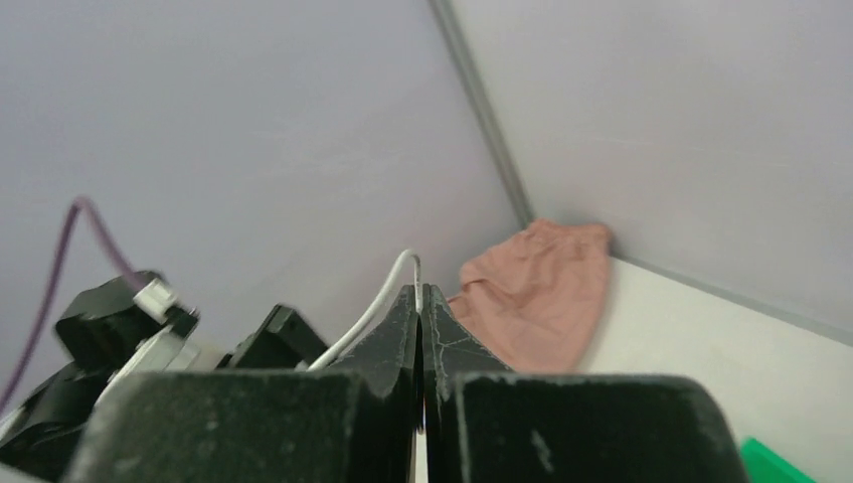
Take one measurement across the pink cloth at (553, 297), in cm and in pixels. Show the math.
True size: about 25.4 cm
Opposite edges: (462, 289), (603, 302)
Size in the image = sqrt((603 - 462)^2 + (302 - 289)^2) = 142 px
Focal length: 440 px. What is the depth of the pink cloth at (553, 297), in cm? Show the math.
Depth = focal length * true size / size in the image = 440 * 25.4 / 142 = 78.7 cm
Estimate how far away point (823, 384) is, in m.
0.506
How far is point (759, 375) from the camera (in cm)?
54.1
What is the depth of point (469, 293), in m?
0.815
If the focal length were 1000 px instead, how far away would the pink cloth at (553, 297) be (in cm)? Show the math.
Depth = focal length * true size / size in the image = 1000 * 25.4 / 142 = 178.9 cm
